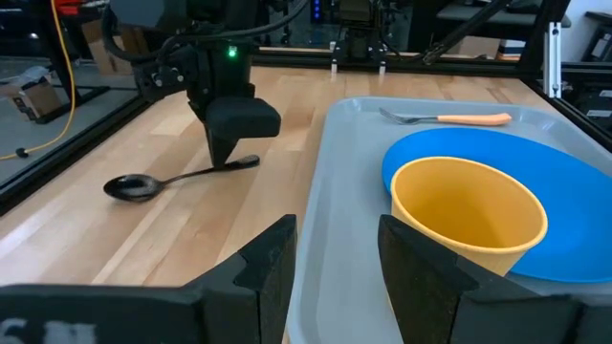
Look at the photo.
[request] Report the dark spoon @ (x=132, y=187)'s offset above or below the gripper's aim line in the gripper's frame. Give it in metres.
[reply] 0.075 down
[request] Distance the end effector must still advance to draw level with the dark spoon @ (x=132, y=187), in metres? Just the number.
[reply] 0.218
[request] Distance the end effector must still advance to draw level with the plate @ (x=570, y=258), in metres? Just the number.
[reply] 0.122
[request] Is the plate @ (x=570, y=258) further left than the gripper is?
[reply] no
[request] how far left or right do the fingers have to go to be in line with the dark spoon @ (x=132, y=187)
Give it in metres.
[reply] 0.206 to the left
